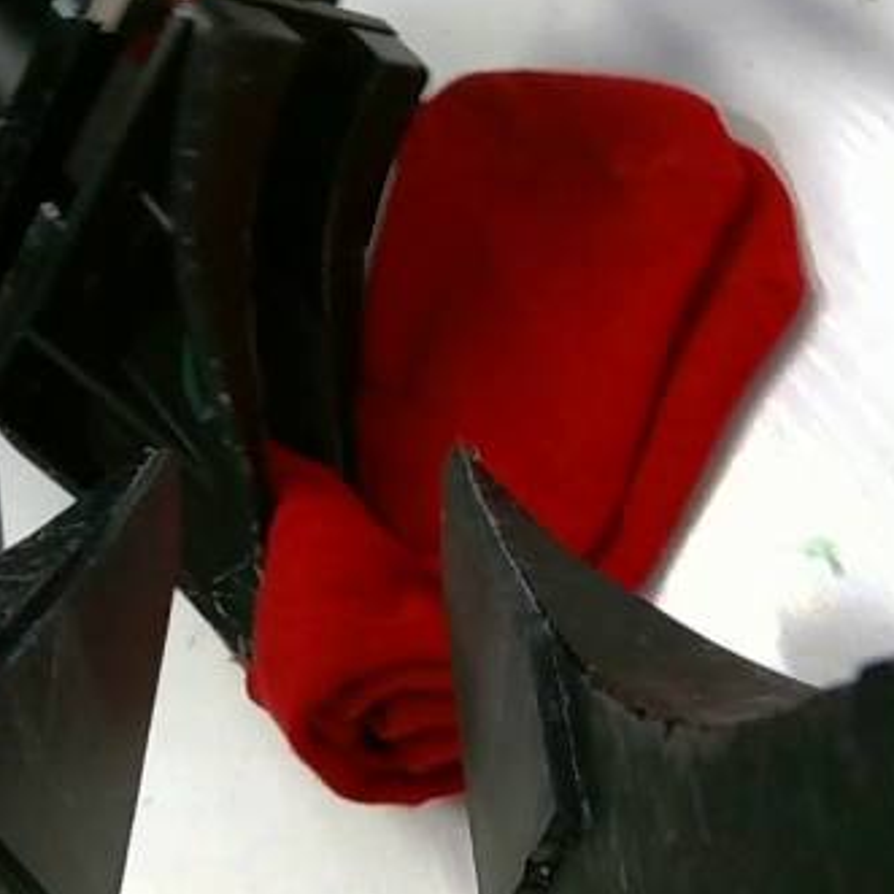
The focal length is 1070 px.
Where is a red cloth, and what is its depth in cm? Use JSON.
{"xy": [587, 284], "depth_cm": 20.3}
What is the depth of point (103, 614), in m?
0.108
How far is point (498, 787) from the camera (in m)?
0.091
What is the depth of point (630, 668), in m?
0.076
